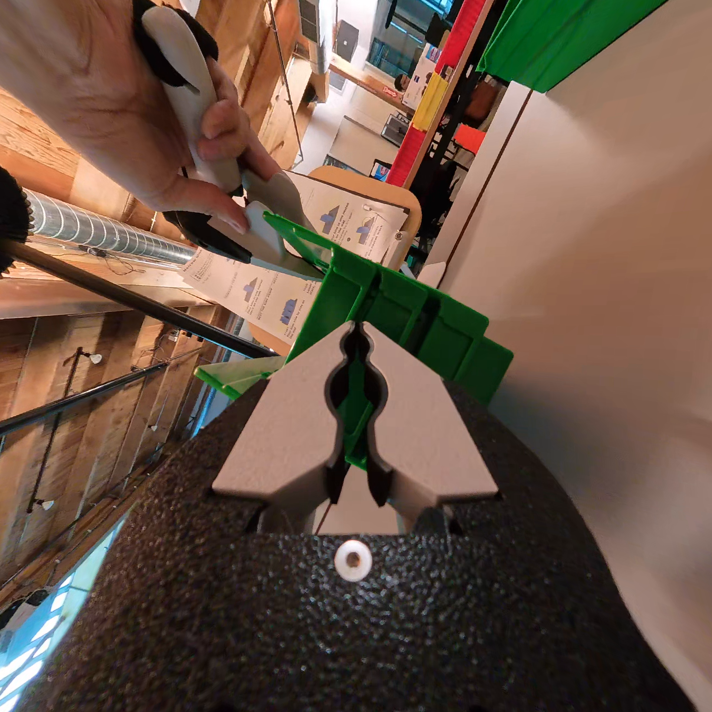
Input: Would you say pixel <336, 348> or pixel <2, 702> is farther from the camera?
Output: pixel <2, 702>
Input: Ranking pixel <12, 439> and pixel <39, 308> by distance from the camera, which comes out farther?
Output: pixel <12, 439>
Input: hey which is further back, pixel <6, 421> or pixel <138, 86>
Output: pixel <6, 421>
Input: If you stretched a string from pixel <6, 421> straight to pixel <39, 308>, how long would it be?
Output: 1.24 m
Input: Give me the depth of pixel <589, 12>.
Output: 0.29 m
